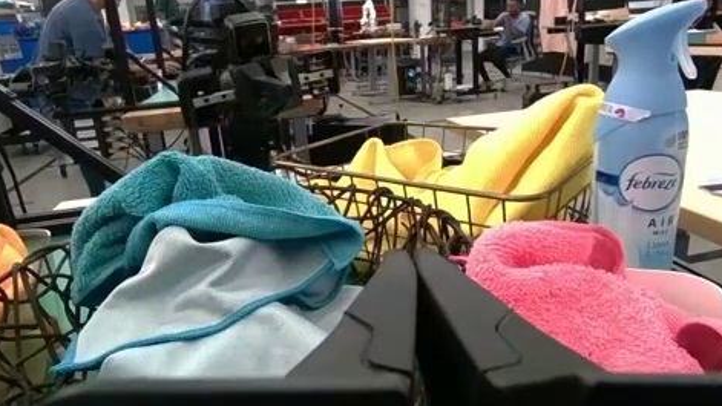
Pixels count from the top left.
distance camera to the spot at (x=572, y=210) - 41.7cm.
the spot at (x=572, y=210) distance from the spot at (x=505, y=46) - 553.2cm.
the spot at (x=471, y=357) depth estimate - 6.4cm.
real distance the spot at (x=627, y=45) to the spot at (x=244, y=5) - 43.6cm.
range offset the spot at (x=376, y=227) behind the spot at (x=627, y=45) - 9.0cm.
